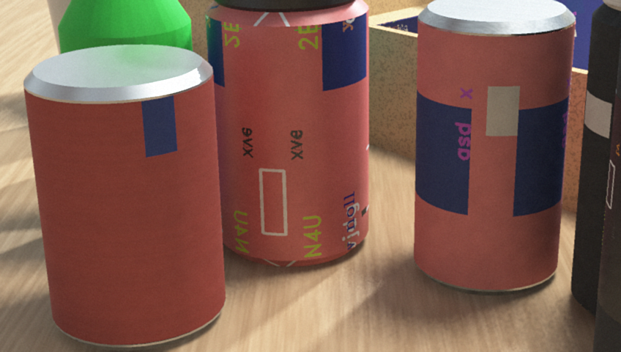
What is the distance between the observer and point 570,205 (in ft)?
1.752

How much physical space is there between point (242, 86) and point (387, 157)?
188mm

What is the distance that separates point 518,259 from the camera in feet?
1.443

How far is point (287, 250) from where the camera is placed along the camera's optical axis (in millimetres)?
471

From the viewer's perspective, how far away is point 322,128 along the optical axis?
45.3 cm

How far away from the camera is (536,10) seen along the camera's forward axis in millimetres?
424

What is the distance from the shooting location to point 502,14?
1.374ft

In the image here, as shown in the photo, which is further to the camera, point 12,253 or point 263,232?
point 12,253

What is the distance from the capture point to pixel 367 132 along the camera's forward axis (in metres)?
0.481

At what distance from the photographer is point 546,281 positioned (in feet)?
1.512

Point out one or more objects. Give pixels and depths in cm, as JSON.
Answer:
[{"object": "can", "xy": [491, 141], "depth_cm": 42.0}]

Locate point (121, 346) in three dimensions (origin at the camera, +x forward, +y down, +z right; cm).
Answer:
(40.6, 6.8, -7.5)

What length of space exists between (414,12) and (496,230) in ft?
1.922

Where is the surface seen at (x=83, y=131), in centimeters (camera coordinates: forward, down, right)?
(37.5, -1.6, -8.4)

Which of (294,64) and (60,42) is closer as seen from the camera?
(294,64)

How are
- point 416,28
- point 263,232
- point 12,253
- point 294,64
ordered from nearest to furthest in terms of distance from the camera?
1. point 294,64
2. point 263,232
3. point 12,253
4. point 416,28

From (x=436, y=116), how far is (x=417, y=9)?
592mm

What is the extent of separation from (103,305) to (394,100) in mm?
269
